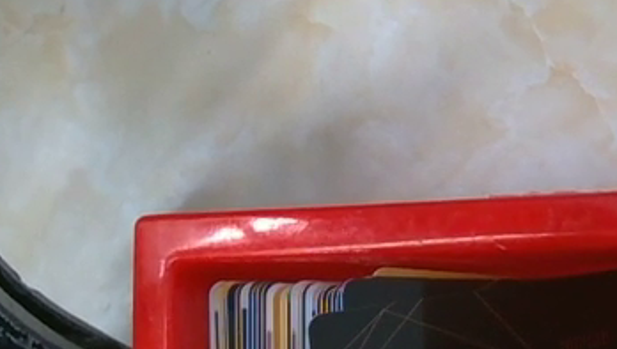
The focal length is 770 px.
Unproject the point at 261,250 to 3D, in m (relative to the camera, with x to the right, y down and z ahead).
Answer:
(-0.009, 0.015, 0.153)

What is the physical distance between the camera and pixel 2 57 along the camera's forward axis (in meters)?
0.294

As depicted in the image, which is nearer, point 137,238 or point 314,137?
point 137,238

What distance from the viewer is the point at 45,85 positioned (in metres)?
0.284

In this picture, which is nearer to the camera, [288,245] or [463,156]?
[288,245]

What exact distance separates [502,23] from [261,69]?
0.077m

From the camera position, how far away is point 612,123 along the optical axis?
0.202 m

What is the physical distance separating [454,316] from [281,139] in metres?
0.118

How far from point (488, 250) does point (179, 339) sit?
66 millimetres

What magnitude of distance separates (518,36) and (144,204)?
13.0cm

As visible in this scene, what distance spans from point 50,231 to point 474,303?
0.180 meters

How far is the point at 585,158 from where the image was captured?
203 millimetres

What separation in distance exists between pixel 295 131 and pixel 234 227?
0.292ft

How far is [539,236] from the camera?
0.131m

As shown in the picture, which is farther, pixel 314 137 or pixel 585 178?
pixel 314 137

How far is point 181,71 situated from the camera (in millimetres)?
262

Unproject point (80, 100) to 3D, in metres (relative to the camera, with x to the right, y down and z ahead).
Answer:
(-0.076, -0.024, 0.277)

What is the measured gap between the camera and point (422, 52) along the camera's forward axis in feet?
0.749

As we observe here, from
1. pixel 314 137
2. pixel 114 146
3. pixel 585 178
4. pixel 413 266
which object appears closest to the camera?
pixel 413 266

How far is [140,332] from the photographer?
0.160 m

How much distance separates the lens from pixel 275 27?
250 mm

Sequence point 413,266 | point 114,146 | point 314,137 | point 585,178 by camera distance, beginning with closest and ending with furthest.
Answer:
point 413,266 → point 585,178 → point 314,137 → point 114,146

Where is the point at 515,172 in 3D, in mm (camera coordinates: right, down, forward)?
(58, -1, 211)
